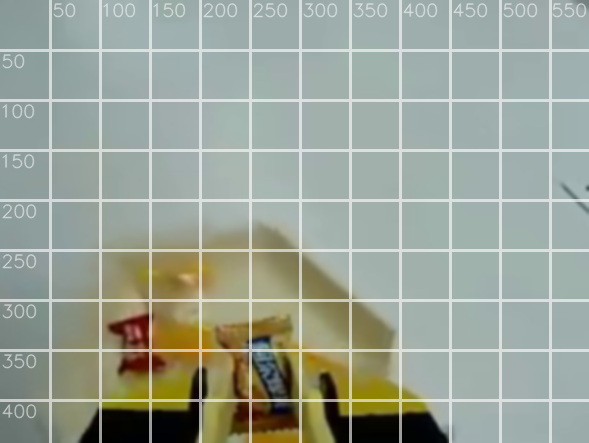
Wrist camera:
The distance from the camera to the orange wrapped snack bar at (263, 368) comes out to 0.127 m.
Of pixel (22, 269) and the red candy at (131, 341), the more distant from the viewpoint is pixel (22, 269).
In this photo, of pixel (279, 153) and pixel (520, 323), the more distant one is pixel (279, 153).
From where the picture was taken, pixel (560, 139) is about 0.404 m away.
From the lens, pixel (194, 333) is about 0.250 m away.
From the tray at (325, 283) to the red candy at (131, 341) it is 0.131 m.
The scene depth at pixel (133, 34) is 0.515 m.
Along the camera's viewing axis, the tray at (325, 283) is 0.269 m out.
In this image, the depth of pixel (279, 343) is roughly 0.139 m.
